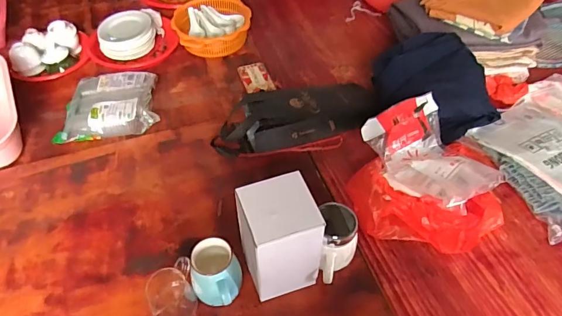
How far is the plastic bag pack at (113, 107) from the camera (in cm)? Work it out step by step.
Edges: (55, 134), (158, 121)
True span ≈ 24.9 cm
Span in pixels = √((158 − 55)² + (134 − 121)²) = 104 px
Focal length ≈ 420 px
Depth = focal length × true span ÷ span in pixels = 420 × 24.9 ÷ 104 = 100.6 cm
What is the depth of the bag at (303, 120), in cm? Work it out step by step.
Edges: (221, 126), (374, 112)
True span ≈ 34.8 cm
Span in pixels = √((374 − 221)² + (126 − 112)²) = 154 px
Depth = focal length × true span ÷ span in pixels = 420 × 34.8 ÷ 154 = 94.9 cm
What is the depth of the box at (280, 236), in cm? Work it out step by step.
Edges: (266, 179), (299, 289)
True span ≈ 18.7 cm
Span in pixels = √((299 − 266)² + (289 − 179)²) = 115 px
Depth = focal length × true span ÷ span in pixels = 420 × 18.7 ÷ 115 = 68.3 cm
